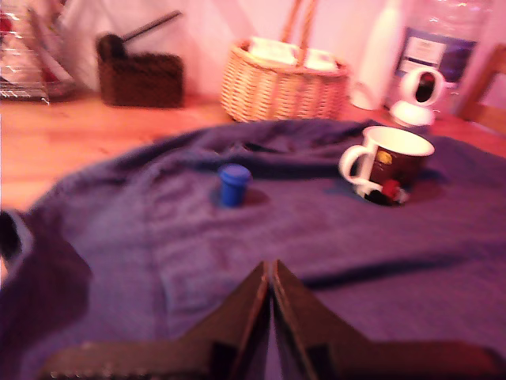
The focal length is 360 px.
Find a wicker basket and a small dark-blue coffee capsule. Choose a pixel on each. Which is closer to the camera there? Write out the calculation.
Wicker basket: pixel (284, 78), depth ≈ 55.3 cm
Small dark-blue coffee capsule: pixel (234, 184), depth ≈ 39.1 cm
Comparison: 39.1 < 55.3
Closer: small dark-blue coffee capsule
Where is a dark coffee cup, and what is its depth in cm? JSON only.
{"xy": [392, 165], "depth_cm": 43.5}
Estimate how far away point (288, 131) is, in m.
0.560
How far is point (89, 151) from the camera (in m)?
0.476
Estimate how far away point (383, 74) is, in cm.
79.2
